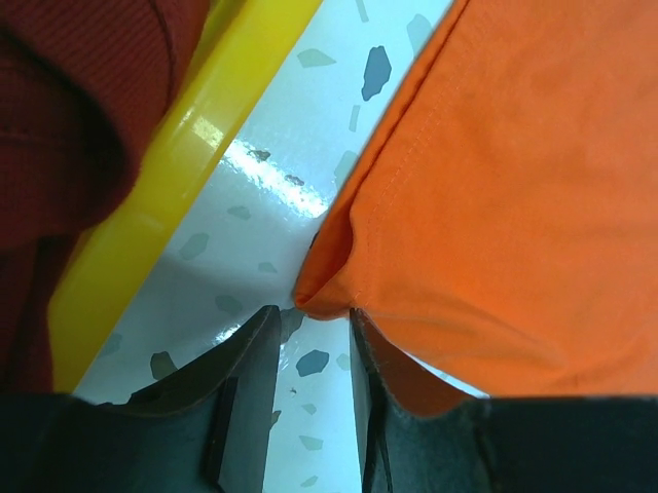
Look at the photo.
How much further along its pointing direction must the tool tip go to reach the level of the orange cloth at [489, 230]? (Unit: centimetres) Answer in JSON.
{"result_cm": 6.7}
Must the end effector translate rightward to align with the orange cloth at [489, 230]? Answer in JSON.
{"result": true}
